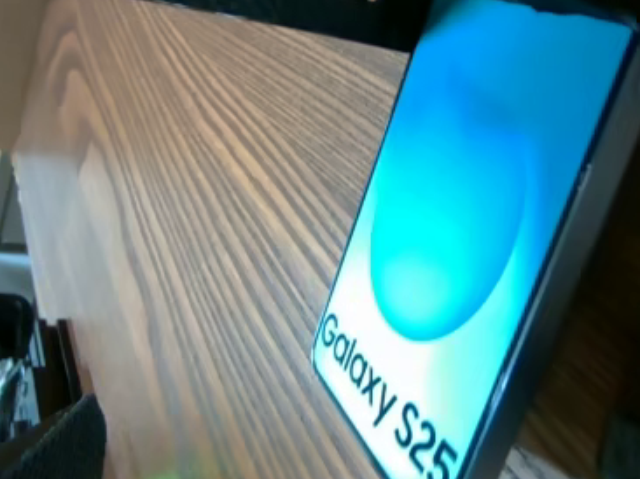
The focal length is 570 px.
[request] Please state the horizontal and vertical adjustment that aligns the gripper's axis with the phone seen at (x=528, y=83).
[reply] Right 0.030 m; up 0.053 m
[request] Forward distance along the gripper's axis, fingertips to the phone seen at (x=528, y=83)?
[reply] 0.027 m
